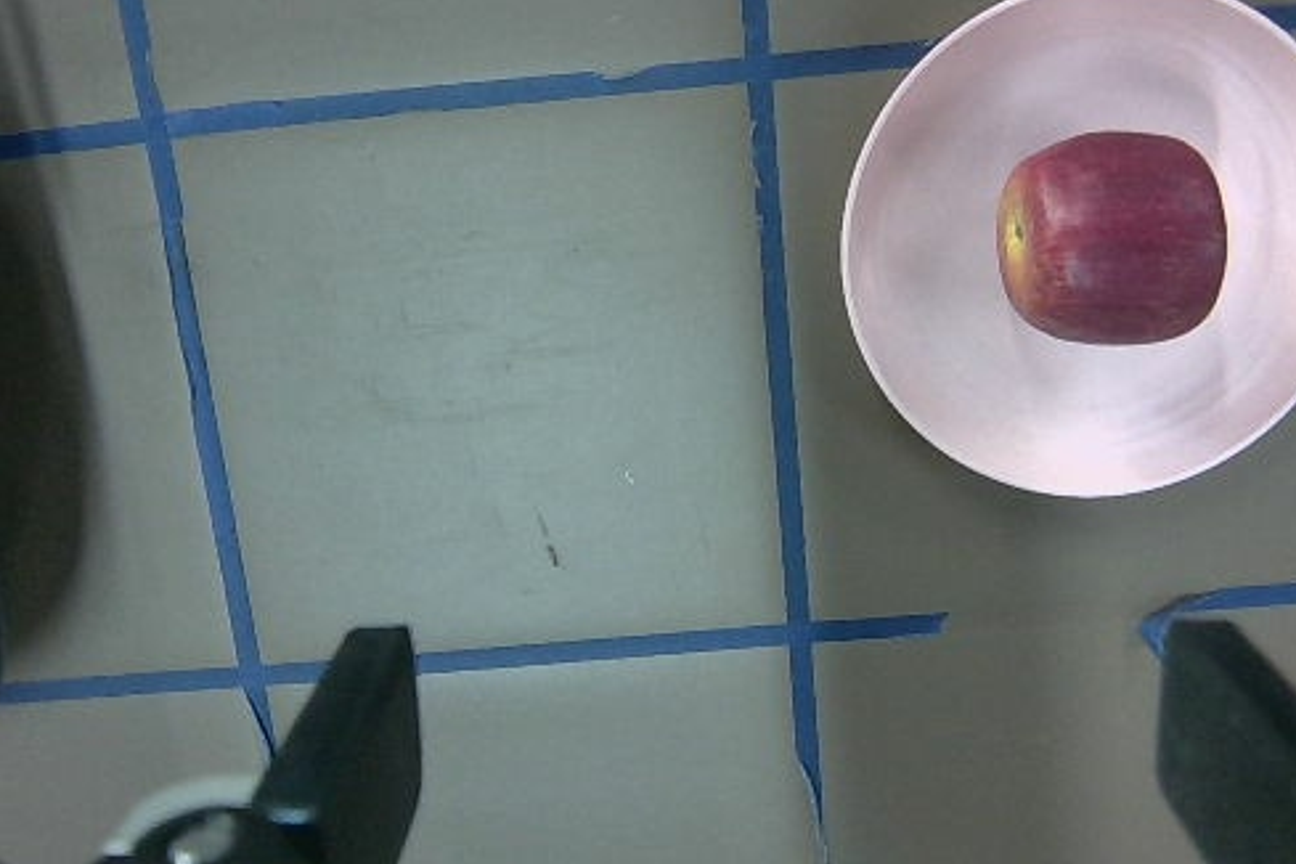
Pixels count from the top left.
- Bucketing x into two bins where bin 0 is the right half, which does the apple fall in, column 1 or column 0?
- Column 0
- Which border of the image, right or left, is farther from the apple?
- Left
